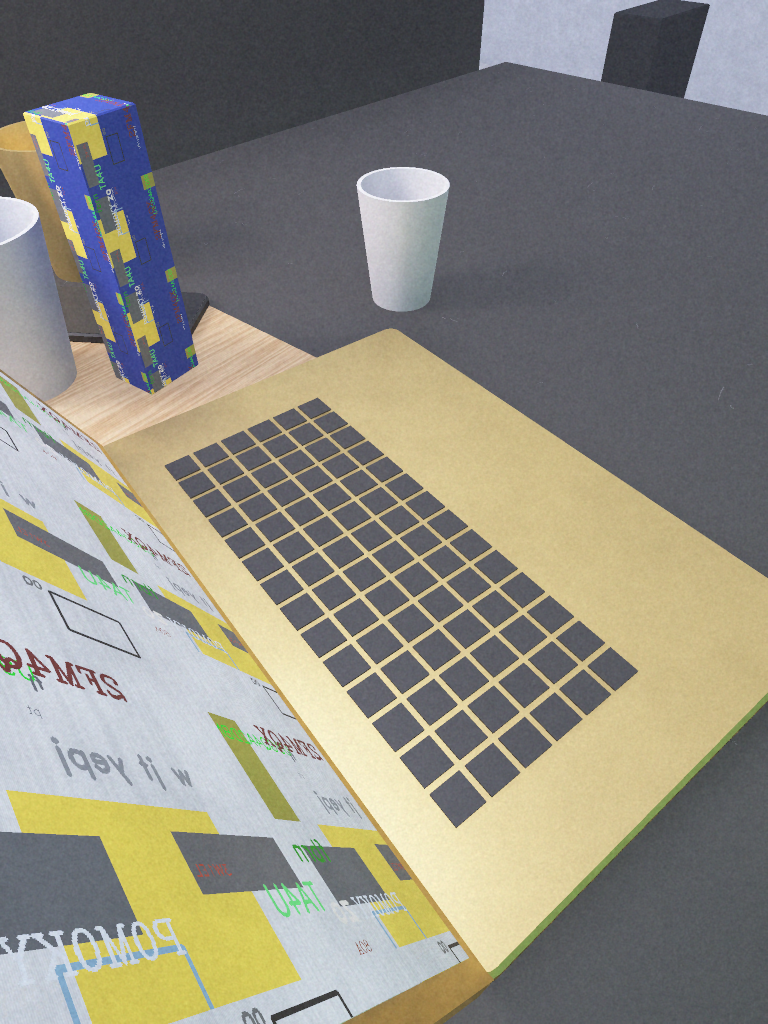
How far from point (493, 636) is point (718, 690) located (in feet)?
0.332

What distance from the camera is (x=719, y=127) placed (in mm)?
878

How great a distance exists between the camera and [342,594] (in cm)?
33.3

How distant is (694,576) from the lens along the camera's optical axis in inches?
13.41

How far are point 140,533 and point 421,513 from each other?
0.486 ft

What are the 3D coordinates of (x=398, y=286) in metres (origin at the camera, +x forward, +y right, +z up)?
(0.533, 0.012, 0.181)

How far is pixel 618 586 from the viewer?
0.336 metres

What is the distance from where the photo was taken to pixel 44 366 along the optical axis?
451 mm

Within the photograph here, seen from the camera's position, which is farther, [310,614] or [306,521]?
[306,521]

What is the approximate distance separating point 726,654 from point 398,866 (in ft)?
0.594

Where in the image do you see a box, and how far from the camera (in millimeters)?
(116, 234), 396 millimeters

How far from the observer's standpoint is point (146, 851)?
12.4cm

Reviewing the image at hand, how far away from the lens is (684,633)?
0.317 metres

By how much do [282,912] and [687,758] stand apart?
19.7cm

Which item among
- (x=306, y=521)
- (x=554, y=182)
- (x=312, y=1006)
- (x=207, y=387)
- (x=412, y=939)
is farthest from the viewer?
(x=554, y=182)

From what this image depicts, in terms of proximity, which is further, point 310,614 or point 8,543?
point 310,614

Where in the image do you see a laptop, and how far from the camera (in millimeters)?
[334, 694], 296 millimeters

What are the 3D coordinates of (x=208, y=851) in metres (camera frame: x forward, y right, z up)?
(0.141, -0.037, -0.072)

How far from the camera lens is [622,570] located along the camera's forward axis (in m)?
0.344
